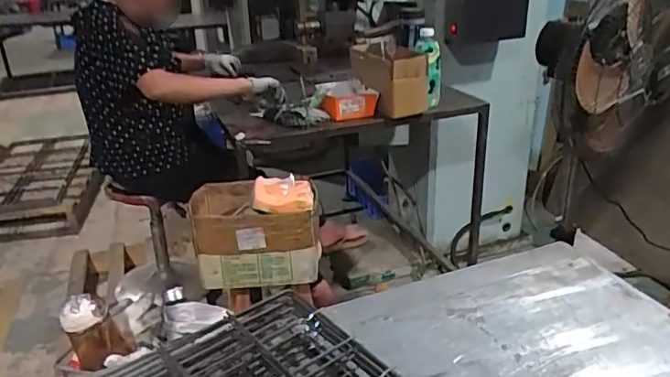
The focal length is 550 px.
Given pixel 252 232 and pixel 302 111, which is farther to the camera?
pixel 302 111

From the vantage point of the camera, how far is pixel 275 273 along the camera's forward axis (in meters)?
1.284

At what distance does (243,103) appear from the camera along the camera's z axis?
173.2 centimetres

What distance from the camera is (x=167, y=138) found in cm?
177.7

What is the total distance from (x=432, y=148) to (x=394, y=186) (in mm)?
612

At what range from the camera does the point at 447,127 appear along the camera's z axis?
72.33 inches

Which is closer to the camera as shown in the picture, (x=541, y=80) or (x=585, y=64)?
(x=585, y=64)

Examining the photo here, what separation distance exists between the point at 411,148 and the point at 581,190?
88.1 centimetres

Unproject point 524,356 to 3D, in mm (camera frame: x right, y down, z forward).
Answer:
(212, 187, 613)

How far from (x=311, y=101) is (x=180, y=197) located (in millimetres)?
588

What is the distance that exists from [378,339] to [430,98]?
127.1 centimetres

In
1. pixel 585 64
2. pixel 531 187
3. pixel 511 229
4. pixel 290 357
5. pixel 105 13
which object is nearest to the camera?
pixel 290 357

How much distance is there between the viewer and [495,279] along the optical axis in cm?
73.5

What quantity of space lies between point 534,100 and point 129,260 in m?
1.901

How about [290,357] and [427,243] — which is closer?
[290,357]

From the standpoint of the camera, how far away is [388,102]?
5.366 ft

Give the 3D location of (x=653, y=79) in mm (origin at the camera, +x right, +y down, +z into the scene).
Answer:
(710, -244, 1226)

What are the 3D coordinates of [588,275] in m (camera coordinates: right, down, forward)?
(0.346, 0.120, 0.752)

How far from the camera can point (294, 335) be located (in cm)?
61.0

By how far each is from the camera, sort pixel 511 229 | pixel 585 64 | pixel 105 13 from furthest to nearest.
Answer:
1. pixel 511 229
2. pixel 105 13
3. pixel 585 64

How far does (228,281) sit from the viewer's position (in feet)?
4.178

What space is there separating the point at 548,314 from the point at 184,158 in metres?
1.417

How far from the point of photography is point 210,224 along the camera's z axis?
1.229 m
